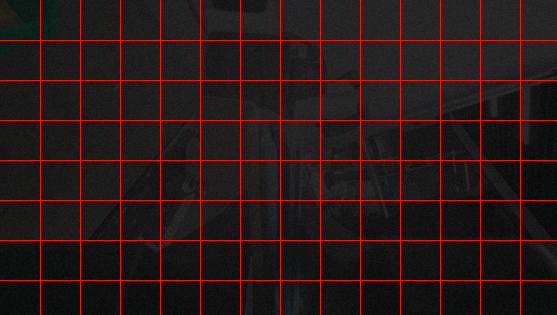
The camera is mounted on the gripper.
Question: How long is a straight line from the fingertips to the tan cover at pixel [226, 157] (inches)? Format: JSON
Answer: {"value_in": 1.5}

